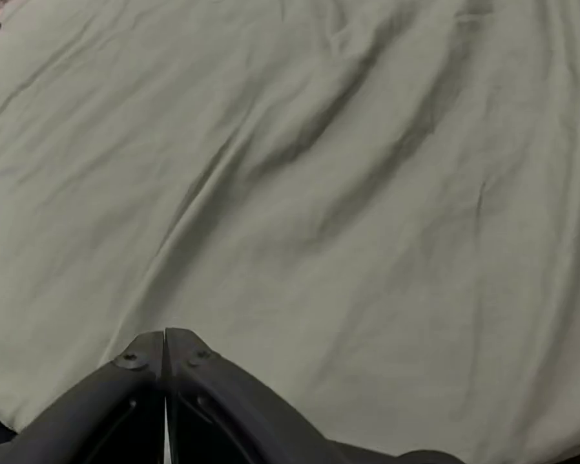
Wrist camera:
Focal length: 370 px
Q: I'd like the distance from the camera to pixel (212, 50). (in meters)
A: Close to 0.260 metres.
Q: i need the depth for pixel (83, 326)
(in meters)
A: Its depth is about 0.181 metres.
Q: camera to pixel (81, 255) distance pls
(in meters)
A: Somewhere near 0.202 metres.
